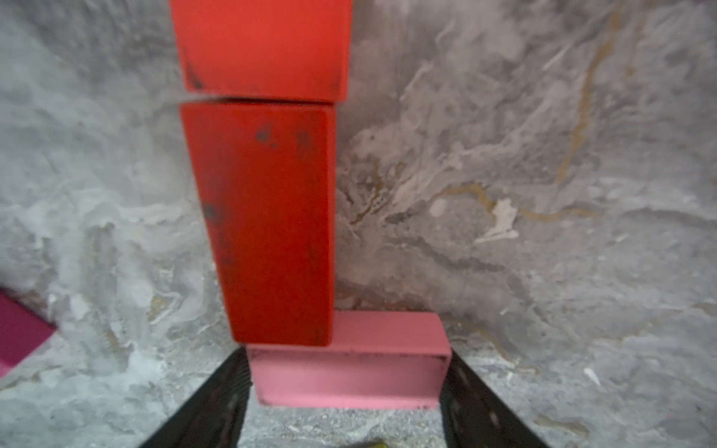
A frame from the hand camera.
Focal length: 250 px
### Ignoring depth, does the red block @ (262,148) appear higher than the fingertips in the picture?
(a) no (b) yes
(b)

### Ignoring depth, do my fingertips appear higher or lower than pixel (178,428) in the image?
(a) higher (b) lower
(a)

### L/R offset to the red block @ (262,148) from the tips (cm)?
left 1.6 centimetres

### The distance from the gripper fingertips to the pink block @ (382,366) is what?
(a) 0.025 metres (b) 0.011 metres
(a)

